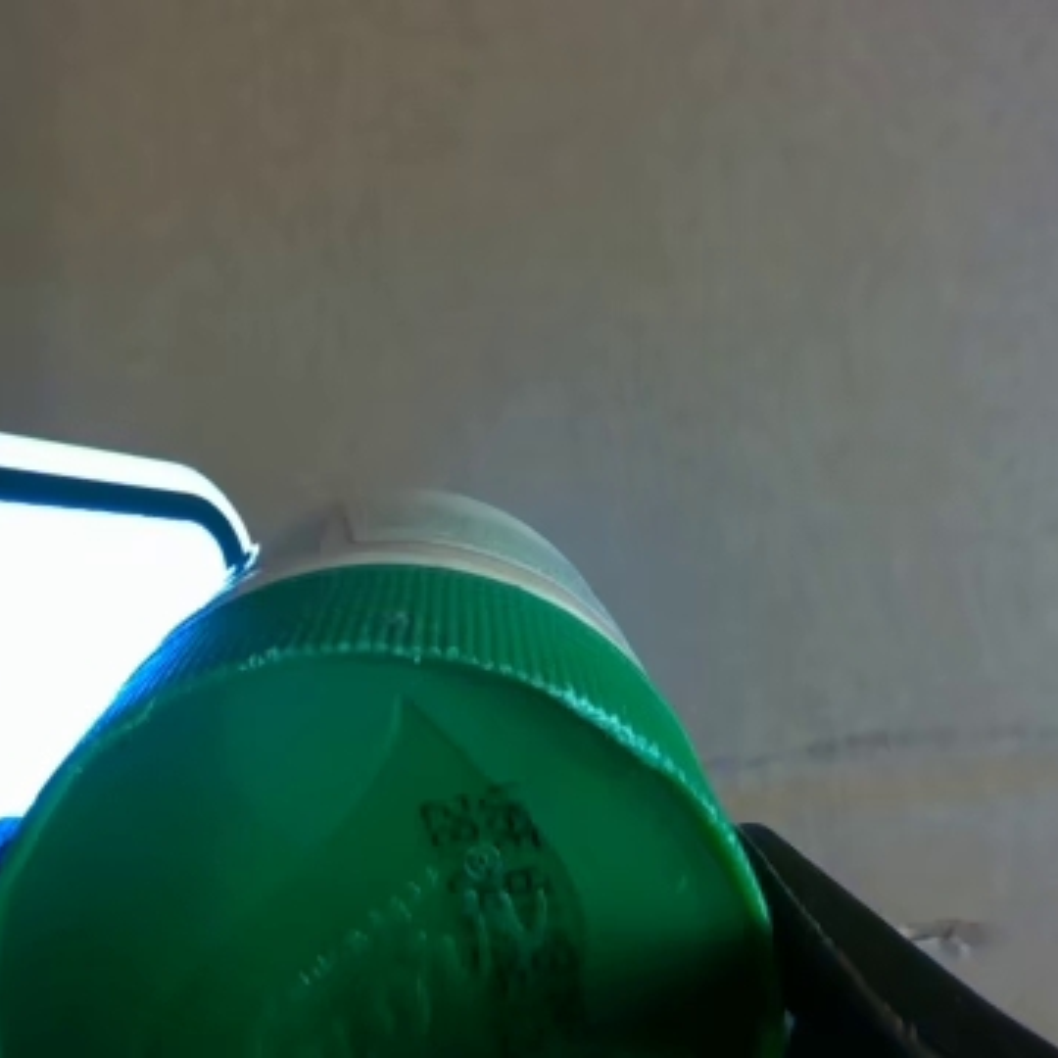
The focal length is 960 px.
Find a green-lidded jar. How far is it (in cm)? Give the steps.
Pixel: (377, 850)
Edges: (57, 775), (703, 775)
Size in pixels = 703 - 57 = 646 px
True size ≈ 4.8 cm
Distance = focal length × true size / size in pixels = 960 × 4.8 / 646 = 7.1 cm
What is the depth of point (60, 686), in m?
0.168
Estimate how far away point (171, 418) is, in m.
0.277
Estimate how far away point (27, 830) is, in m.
0.070
